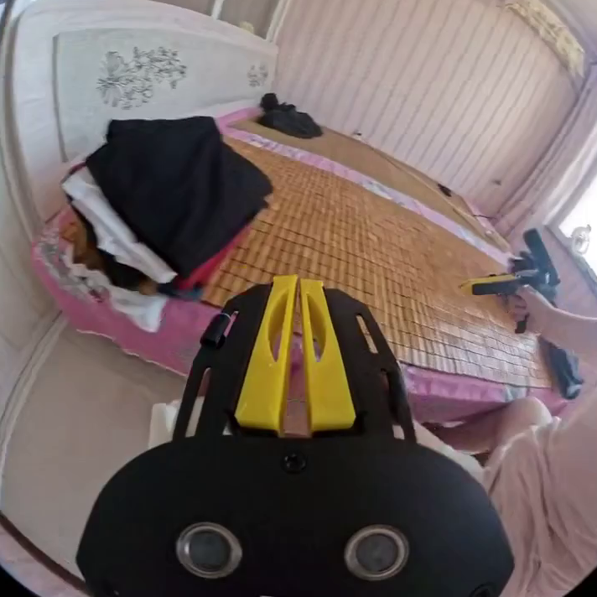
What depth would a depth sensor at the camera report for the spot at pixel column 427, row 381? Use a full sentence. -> Measured from the camera, the spot at pixel column 427, row 381 is 526 millimetres away.
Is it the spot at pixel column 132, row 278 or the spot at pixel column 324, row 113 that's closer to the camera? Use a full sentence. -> Between the spot at pixel column 132, row 278 and the spot at pixel column 324, row 113, the one that comes first in depth is the spot at pixel column 132, row 278.
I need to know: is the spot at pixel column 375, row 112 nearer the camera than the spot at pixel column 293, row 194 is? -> no
